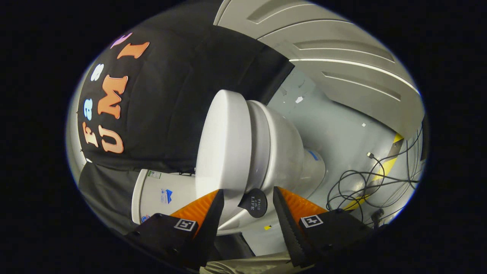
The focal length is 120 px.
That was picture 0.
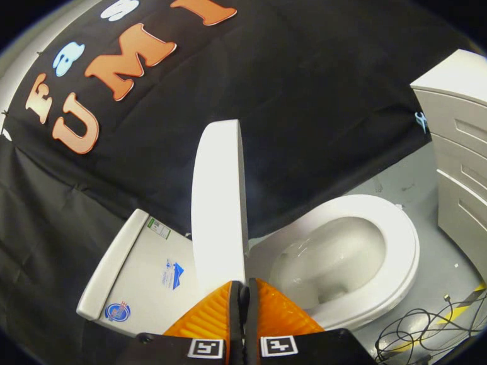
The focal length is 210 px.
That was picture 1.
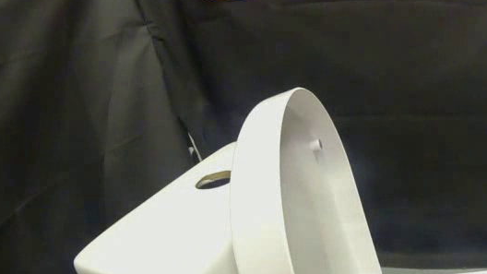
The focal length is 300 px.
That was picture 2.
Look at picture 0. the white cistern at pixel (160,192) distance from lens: 40.3 centimeters
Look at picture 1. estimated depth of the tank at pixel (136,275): 33.7 centimeters
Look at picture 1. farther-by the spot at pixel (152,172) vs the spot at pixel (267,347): 99.7 centimeters
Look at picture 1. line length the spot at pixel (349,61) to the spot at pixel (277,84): 40.3 centimeters
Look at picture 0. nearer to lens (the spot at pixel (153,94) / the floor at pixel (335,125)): The floor at pixel (335,125)
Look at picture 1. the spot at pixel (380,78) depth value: 75.9 centimeters
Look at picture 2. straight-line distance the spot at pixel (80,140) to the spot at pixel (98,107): 13.7 centimeters
